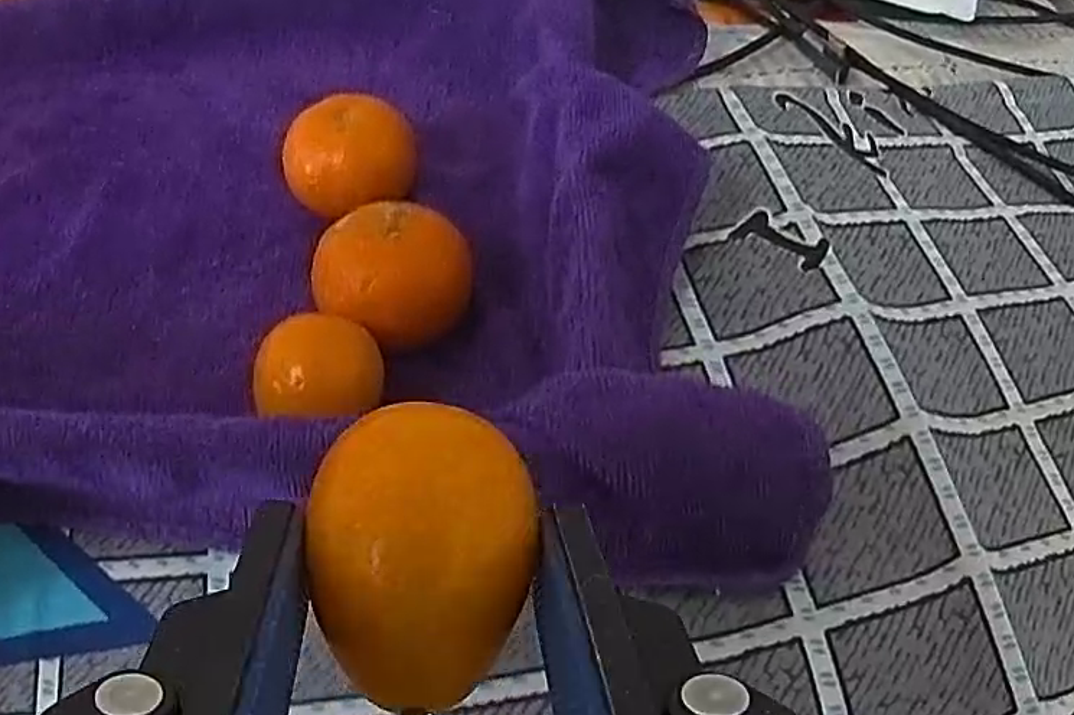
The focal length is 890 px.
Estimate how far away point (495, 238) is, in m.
0.251
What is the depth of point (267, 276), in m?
0.252
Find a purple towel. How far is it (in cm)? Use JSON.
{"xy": [62, 280], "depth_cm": 25.8}
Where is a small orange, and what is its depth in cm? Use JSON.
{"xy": [391, 267], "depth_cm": 21.3}
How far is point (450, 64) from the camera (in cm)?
30.8
